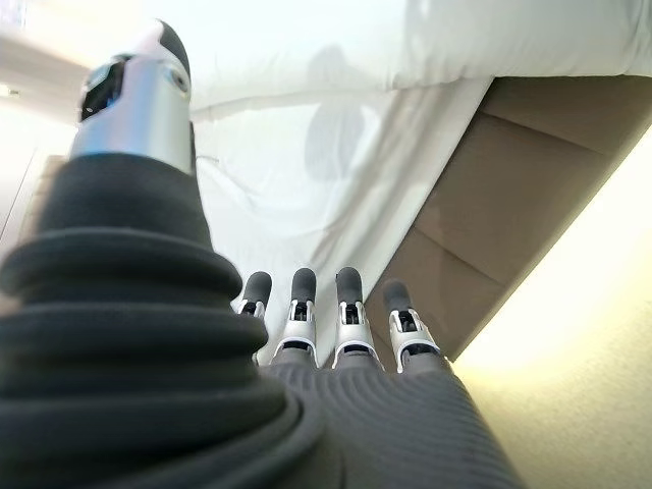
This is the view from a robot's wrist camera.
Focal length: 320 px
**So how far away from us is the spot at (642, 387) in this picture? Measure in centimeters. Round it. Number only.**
48

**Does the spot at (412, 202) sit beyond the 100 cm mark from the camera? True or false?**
False.

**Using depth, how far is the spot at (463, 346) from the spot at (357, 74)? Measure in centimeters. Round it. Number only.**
45

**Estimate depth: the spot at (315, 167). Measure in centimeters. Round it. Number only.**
53

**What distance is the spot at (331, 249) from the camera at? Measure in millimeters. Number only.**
538

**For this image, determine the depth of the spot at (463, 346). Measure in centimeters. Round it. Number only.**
52

